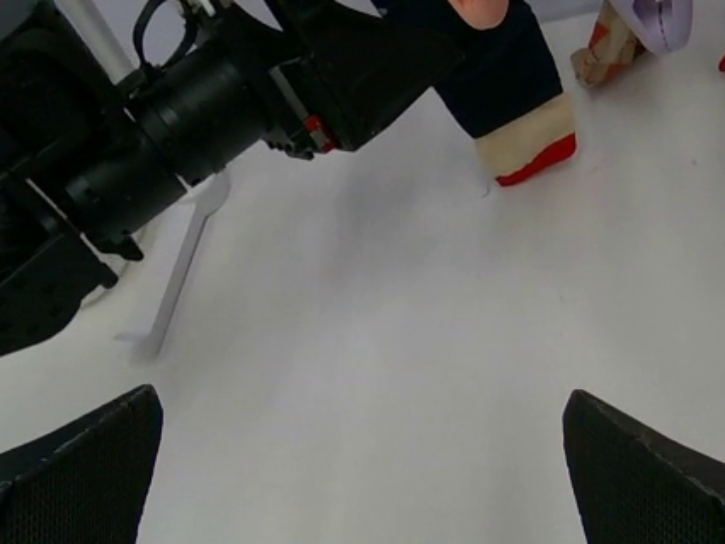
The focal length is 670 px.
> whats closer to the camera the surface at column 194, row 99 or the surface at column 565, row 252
The surface at column 194, row 99.
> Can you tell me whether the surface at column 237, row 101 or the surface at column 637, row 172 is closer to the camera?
The surface at column 237, row 101.
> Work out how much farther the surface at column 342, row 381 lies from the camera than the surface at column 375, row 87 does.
139 mm.
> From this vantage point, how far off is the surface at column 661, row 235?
455 mm.
